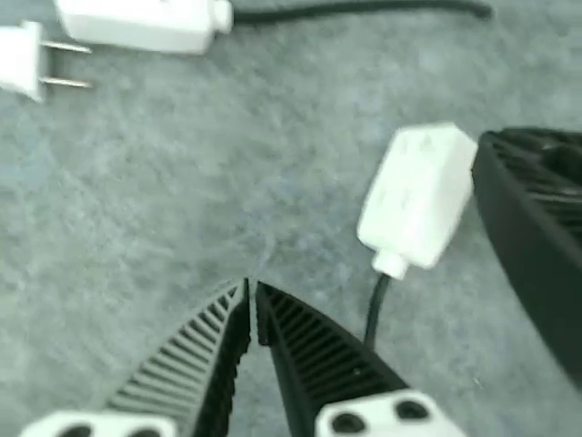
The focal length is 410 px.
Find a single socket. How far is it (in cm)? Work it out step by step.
Position in the image: (418, 197)
Endpoints: (384, 272), (450, 123)
Size in the image = sqrt((450 - 384)^2 + (272 - 123)^2) = 163 px
True size ≈ 6.1 cm
Distance from the camera = focal length * true size / size in the image = 410 * 6.1 / 163 = 15.3 cm
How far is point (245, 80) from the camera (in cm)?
16.4
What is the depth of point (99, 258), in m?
0.143
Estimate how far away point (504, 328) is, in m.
0.178
